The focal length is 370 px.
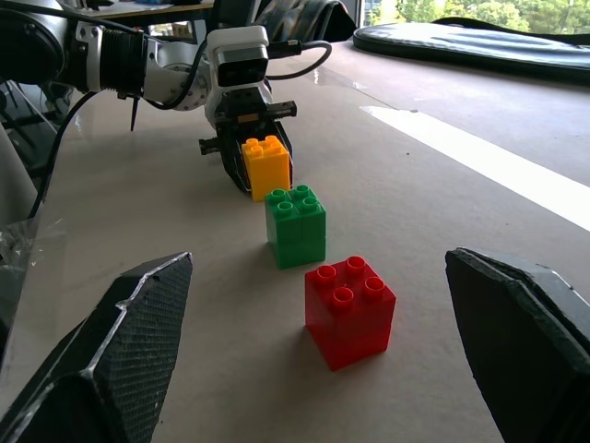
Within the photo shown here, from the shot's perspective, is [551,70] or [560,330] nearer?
[560,330]

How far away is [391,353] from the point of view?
17.6cm

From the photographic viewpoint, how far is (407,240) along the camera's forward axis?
0.807ft

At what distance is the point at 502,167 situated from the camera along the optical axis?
320mm

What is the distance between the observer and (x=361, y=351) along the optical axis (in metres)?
0.17

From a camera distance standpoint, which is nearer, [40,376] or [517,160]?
[40,376]

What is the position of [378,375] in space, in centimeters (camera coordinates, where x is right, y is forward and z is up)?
(4.1, 16.7, -7.1)

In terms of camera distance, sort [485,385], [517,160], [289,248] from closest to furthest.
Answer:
[485,385] → [289,248] → [517,160]

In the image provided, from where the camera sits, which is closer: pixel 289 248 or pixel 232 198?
pixel 289 248

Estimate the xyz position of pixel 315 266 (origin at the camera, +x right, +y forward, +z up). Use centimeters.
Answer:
(1.6, 23.1, -2.9)

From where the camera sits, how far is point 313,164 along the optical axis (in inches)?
13.51

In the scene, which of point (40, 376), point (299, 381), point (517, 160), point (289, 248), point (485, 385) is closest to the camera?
point (40, 376)

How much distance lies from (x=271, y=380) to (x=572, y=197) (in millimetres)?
266

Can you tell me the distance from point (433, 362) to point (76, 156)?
36.9 cm

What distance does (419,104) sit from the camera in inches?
18.31

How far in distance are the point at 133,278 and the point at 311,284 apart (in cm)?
10.1

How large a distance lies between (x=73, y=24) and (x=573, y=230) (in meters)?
0.43

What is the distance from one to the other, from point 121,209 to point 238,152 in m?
0.10

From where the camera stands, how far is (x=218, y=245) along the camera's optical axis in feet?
0.83

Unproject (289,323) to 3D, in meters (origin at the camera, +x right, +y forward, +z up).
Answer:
(0.000, 0.195, -0.055)

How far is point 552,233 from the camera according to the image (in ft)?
0.79

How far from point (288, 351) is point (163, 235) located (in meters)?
0.13

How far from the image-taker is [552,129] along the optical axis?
15.07 inches
